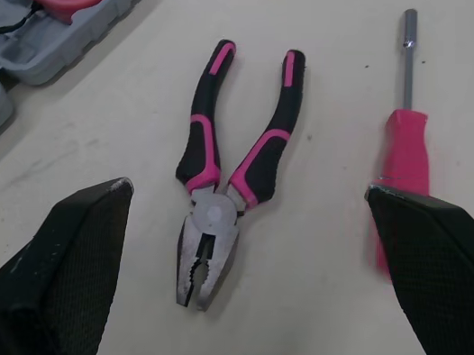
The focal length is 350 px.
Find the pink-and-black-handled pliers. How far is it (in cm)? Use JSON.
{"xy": [209, 234], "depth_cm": 16.6}
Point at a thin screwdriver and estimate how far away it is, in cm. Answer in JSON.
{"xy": [405, 169], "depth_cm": 16.6}
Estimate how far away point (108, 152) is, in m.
0.202
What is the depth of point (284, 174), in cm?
19.0
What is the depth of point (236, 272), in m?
0.172
